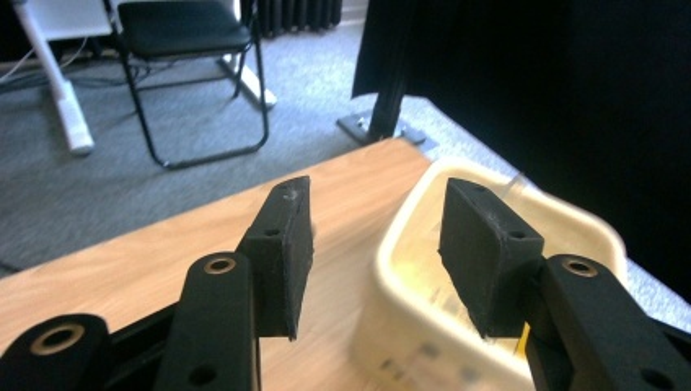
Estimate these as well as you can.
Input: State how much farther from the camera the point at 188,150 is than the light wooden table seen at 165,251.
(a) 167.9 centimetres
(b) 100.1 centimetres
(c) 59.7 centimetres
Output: (b) 100.1 centimetres
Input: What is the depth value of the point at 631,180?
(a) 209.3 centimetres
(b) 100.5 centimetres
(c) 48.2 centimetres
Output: (b) 100.5 centimetres
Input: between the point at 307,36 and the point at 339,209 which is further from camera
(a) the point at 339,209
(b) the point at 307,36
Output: (b) the point at 307,36
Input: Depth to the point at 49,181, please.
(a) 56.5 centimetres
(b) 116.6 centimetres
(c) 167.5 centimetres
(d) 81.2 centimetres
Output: (b) 116.6 centimetres
